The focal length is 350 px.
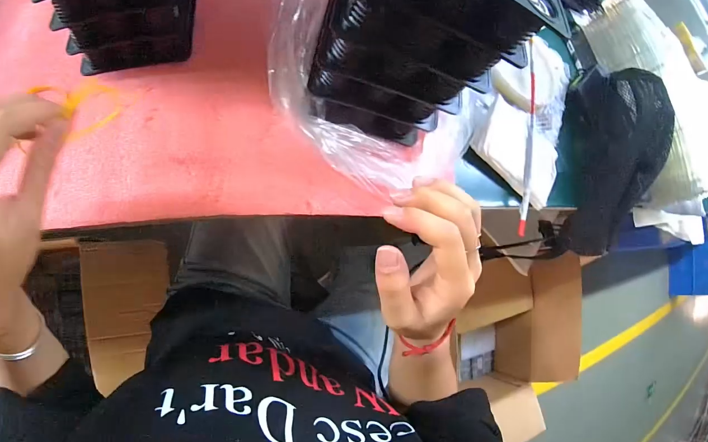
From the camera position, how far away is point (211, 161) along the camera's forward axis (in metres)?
0.229

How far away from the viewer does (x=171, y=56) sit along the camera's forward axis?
0.223 metres

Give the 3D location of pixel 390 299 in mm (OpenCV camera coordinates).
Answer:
(23, 48, 206)

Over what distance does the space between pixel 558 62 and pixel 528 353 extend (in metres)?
0.854

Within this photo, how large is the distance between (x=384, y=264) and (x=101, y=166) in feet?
0.693

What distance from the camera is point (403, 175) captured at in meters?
0.249

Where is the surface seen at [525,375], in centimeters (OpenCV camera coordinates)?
(56.4, 47.4, 91.7)

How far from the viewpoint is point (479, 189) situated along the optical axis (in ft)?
1.053

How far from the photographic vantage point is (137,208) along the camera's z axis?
8.14 inches

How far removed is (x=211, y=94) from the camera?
236 mm

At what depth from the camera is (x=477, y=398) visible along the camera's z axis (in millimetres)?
361

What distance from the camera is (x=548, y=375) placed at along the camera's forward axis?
0.871 meters

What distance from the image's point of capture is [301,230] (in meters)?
0.529

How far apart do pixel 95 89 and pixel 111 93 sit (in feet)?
0.054

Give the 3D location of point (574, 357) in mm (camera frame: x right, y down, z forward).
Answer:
(693, 396, 834)
